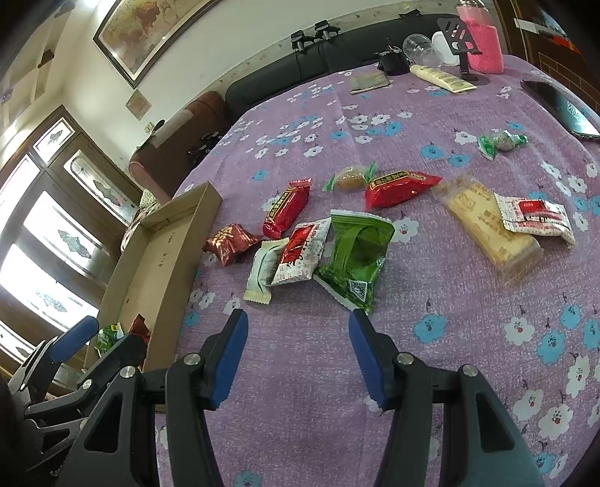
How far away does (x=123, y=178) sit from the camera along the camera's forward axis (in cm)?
244.7

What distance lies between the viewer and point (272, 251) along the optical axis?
178 millimetres

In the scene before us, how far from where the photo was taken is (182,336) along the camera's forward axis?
20.4 centimetres

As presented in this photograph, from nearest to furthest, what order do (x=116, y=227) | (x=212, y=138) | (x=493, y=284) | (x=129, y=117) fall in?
1. (x=493, y=284)
2. (x=212, y=138)
3. (x=129, y=117)
4. (x=116, y=227)

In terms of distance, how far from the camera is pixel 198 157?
50.23 inches

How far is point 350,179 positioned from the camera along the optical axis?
19.3cm

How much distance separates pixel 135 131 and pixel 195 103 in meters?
1.337

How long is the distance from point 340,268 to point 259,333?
80 millimetres

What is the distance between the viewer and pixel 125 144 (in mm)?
2091

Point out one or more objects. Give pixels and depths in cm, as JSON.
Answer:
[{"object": "white wrapper", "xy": [263, 275], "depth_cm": 17.3}, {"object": "red-and-white sachet", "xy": [302, 253], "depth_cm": 16.7}, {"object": "long red bar", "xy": [287, 208], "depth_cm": 21.2}, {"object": "yellow cake bar", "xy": [484, 225], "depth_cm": 11.4}, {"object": "large green bag", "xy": [354, 259], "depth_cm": 13.5}, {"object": "dark red pouch", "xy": [229, 242], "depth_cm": 20.6}]

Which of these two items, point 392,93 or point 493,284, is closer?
point 493,284

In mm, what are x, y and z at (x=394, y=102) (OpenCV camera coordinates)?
(143, -227, 269)

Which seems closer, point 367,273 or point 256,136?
point 367,273

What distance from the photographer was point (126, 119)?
5.791ft

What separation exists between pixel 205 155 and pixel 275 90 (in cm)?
63.3

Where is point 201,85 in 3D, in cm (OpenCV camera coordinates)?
(-84.6, -145.9, 147.7)

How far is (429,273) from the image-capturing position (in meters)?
0.129

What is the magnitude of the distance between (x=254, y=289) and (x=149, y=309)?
0.182 metres
